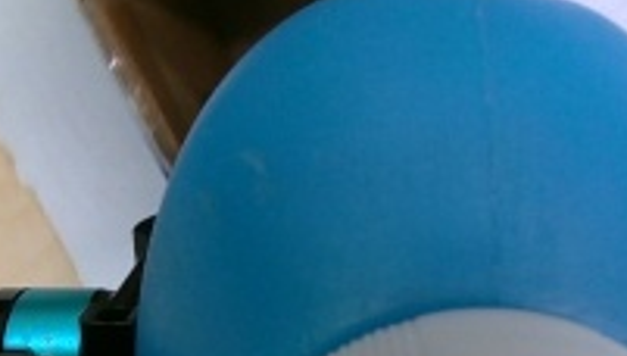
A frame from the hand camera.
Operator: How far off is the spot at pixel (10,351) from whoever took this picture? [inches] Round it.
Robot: 4
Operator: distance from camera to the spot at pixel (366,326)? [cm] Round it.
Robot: 8
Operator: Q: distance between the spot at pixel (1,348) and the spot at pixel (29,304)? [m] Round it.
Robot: 0.01
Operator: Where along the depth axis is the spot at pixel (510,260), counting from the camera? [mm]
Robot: 78
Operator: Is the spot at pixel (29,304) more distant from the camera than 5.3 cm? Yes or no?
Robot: Yes.
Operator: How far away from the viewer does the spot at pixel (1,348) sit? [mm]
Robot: 99
